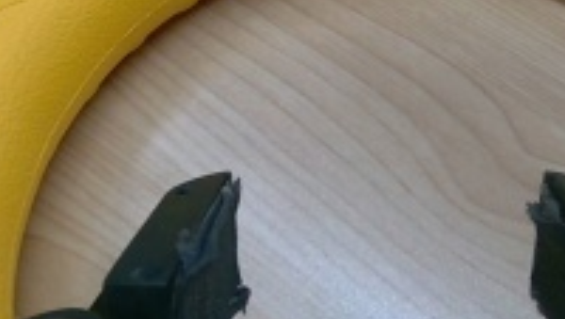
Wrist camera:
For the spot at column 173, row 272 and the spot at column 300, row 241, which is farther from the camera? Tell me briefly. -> The spot at column 300, row 241 is the more distant one.
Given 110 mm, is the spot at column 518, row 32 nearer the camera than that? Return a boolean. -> False
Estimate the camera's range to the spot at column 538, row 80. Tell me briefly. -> Somewhere near 195 mm.
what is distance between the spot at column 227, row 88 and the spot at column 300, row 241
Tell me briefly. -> Looks like 60 mm.
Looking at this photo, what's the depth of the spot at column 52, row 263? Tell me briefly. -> 175 mm from the camera.
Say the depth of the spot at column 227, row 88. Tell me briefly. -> The spot at column 227, row 88 sits about 204 mm away.
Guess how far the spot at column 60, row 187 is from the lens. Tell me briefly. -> Close to 188 mm.
